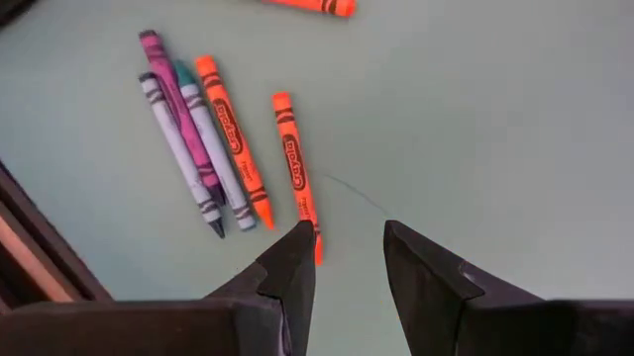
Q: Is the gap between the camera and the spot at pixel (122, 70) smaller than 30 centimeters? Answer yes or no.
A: Yes
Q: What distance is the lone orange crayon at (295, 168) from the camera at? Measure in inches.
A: 6.1 inches
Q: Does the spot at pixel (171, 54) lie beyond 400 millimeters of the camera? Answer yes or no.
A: No
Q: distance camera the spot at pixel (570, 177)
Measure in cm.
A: 14.4 centimeters
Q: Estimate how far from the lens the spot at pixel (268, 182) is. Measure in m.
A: 0.161 meters
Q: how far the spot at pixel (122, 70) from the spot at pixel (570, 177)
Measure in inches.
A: 8.5 inches
